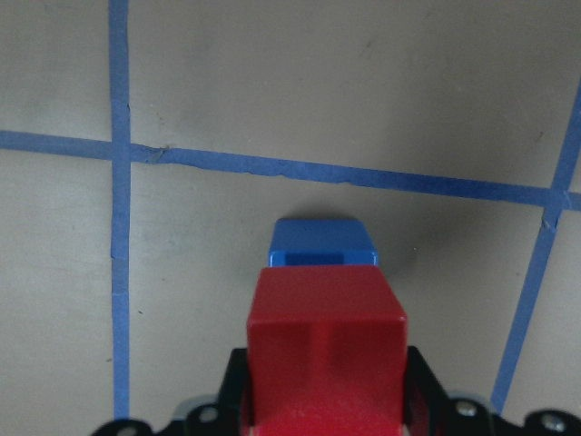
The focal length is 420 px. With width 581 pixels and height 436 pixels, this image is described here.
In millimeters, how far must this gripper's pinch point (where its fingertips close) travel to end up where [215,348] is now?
115

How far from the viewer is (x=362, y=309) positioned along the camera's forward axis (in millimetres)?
136

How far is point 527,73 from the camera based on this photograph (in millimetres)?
210

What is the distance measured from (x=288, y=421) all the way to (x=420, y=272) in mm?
132

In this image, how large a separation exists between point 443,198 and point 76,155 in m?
0.20

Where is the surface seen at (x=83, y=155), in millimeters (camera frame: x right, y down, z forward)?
(-111, -34, 225)

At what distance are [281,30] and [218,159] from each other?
7.2 cm

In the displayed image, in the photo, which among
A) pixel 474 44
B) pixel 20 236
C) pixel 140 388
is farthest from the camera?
pixel 140 388

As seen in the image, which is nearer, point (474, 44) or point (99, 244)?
point (474, 44)

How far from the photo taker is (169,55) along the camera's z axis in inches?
8.28

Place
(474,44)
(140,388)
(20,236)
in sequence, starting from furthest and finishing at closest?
(140,388)
(20,236)
(474,44)

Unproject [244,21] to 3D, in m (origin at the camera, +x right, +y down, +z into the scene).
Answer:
(-0.023, -0.097, 0.205)

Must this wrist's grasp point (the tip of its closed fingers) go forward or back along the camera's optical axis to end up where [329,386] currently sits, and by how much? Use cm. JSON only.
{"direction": "back", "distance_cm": 2.4}

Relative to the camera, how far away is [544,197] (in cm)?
22.7

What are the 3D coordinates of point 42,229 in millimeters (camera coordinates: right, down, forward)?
(-141, 6, 237)

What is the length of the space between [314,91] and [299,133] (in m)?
0.02

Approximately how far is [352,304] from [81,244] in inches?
6.80

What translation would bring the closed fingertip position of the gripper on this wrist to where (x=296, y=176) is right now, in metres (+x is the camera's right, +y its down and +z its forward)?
(-0.010, -0.081, 0.066)

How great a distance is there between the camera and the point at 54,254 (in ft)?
0.79

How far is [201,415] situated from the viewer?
10.9cm

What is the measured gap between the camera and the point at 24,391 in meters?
0.27

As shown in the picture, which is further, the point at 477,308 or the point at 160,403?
the point at 160,403

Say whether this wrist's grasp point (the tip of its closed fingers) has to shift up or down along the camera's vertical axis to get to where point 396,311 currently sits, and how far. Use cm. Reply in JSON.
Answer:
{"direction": "up", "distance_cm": 2.8}

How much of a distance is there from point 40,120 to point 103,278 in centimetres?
9.3

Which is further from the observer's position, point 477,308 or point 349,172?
point 477,308

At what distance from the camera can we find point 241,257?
24.0 centimetres

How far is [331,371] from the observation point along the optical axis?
13.6 centimetres
